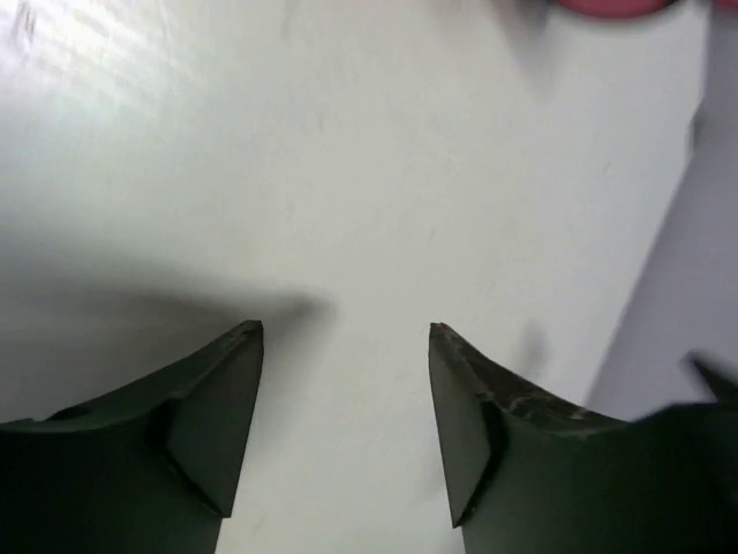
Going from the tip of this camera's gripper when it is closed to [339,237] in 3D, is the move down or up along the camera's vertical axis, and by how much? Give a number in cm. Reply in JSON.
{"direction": "up", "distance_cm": 3.3}

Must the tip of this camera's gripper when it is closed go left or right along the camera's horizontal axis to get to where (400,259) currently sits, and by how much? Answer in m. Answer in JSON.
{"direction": "right", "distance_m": 0.024}

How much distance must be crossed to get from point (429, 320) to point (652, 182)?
18.06 inches

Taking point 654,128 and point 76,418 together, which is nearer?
point 76,418

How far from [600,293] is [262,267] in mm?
498

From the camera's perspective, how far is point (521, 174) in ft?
0.88

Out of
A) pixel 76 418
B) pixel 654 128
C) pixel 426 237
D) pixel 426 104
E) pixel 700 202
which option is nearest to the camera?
pixel 76 418

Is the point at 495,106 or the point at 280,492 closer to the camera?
the point at 280,492

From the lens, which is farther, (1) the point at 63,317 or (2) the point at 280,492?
(2) the point at 280,492

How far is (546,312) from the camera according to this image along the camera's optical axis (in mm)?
394

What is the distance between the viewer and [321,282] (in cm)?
17.3

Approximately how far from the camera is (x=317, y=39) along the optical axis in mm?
136

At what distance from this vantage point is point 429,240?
0.22 meters

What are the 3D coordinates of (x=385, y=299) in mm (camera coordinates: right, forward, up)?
(12, 208, -8)

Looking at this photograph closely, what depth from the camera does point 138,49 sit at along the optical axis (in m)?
0.10

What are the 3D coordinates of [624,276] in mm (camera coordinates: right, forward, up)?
(359, 610, 7)

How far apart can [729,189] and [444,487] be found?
0.68m

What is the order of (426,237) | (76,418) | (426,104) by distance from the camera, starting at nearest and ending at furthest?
(76,418), (426,104), (426,237)

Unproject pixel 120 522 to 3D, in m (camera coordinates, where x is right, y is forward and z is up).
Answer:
(-0.036, 0.067, -0.036)

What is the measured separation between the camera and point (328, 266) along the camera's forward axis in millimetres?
173

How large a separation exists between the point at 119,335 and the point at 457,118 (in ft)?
0.53

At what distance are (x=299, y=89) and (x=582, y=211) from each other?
317 mm

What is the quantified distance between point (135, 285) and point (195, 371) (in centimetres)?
3.7

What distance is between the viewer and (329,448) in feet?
0.71

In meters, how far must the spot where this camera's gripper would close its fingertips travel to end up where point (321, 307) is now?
0.03

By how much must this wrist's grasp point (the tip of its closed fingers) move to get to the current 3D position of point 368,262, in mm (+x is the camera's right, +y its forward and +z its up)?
(9, 40, 25)

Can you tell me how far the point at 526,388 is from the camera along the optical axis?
0.297ft
